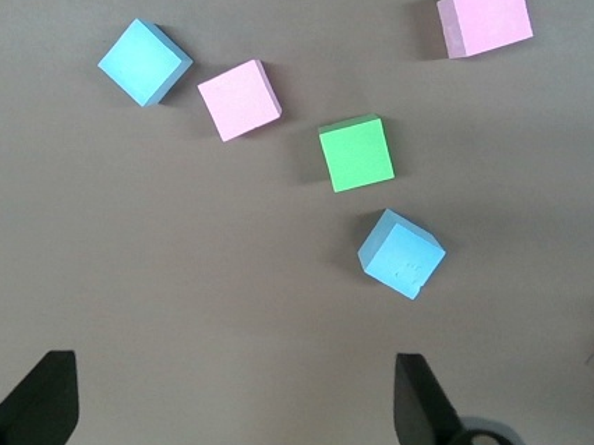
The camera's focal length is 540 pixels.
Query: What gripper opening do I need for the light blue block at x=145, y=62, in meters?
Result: approximately 0.065 metres
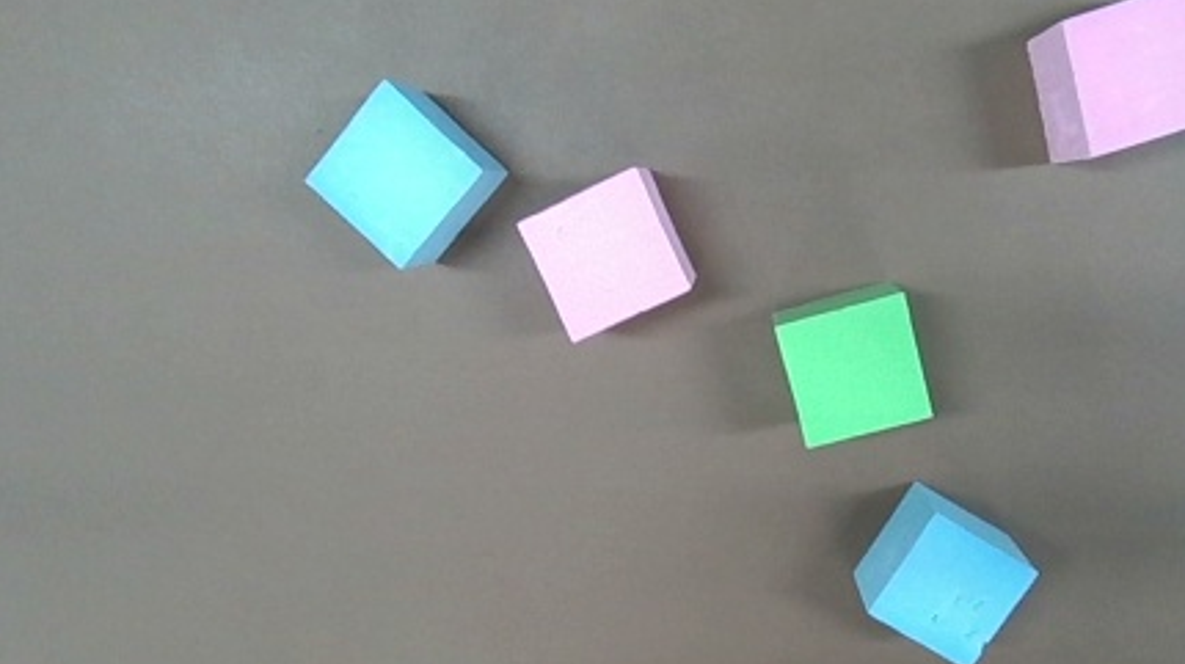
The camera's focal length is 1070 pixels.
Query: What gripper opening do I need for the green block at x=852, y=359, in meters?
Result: approximately 0.059 metres
